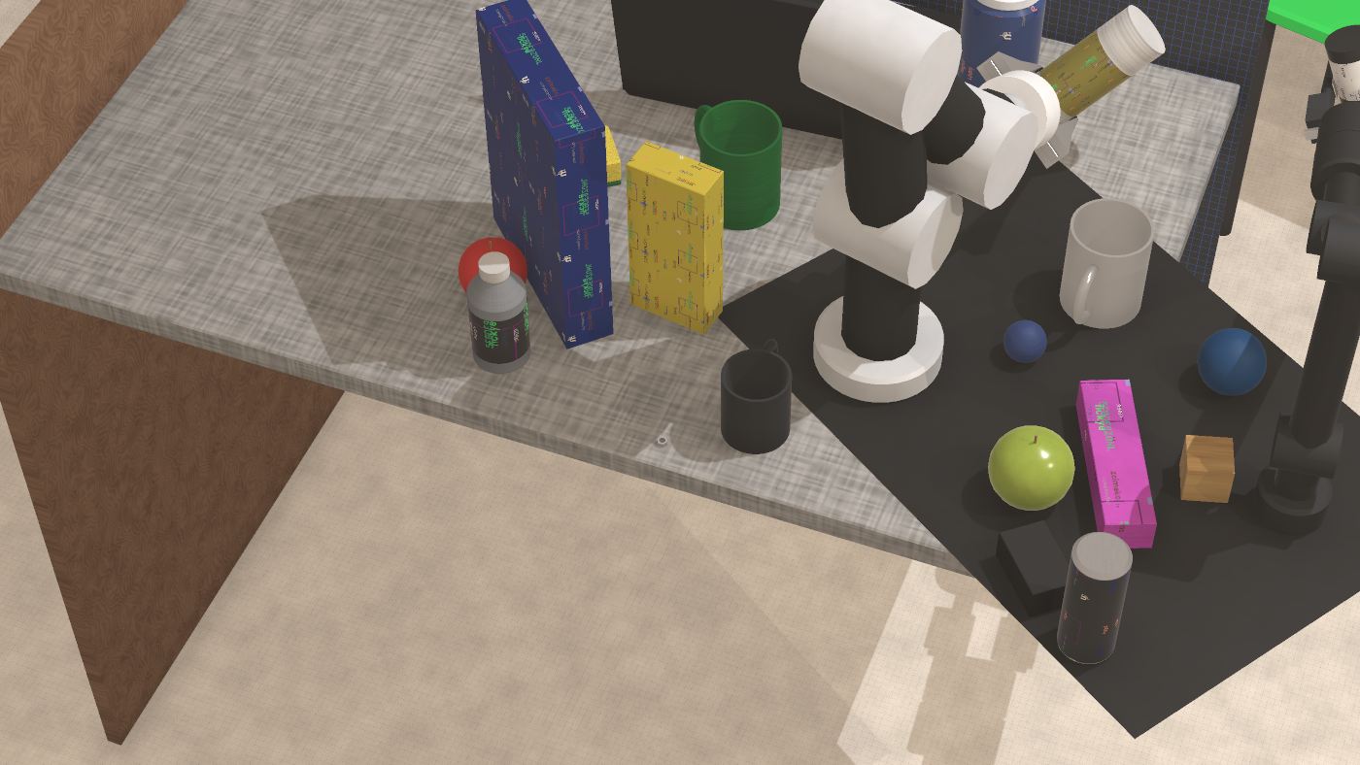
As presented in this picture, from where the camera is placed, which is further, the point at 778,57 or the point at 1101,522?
the point at 778,57

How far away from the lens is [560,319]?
2.55 metres

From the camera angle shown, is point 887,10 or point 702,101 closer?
point 887,10

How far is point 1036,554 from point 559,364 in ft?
1.72

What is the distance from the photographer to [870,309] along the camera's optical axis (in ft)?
8.05

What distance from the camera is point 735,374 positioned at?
247.4cm

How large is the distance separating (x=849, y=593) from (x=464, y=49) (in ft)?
3.30

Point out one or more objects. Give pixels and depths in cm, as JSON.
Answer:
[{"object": "can", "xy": [1094, 597], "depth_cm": 222.8}]

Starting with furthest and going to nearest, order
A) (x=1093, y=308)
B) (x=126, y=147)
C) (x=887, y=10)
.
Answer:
(x=126, y=147) > (x=1093, y=308) > (x=887, y=10)

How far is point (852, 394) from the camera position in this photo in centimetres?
251.2

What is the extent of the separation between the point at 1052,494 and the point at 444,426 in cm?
145.6

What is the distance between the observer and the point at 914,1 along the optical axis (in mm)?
2909

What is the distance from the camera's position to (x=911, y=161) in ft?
7.53

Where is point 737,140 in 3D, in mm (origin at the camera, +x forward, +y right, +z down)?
(2692, 61, -256)

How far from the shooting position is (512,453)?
3631mm

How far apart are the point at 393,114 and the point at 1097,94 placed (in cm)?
76.4

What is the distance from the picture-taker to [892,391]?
2.50 meters

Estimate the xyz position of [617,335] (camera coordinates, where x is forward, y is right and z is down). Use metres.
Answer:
(2.579, -0.063, -0.048)
